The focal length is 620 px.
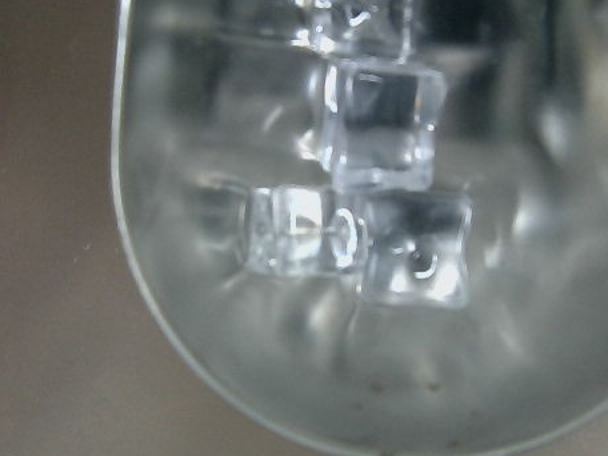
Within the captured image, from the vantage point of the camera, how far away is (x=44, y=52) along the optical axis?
266 mm

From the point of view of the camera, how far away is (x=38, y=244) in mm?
307

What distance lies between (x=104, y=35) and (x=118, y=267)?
113 millimetres

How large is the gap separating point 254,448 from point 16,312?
15.8cm

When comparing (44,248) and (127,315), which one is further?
(127,315)

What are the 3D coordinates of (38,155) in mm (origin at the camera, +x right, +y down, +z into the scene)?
(-119, -33, 286)

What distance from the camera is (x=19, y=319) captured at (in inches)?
12.79

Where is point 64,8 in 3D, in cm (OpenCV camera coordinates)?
(-9.8, -9.0, 25.9)

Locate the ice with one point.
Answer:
(382,142)

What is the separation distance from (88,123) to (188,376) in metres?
0.151

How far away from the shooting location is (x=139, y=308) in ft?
1.078

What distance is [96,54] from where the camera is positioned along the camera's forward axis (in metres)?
0.268

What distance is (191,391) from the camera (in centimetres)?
35.7

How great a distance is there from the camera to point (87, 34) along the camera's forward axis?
10.40 inches

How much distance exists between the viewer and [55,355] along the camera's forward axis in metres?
0.337

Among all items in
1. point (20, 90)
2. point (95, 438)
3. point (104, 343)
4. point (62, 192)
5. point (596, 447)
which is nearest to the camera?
point (20, 90)

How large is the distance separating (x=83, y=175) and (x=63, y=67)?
0.163ft

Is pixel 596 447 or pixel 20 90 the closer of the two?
pixel 20 90
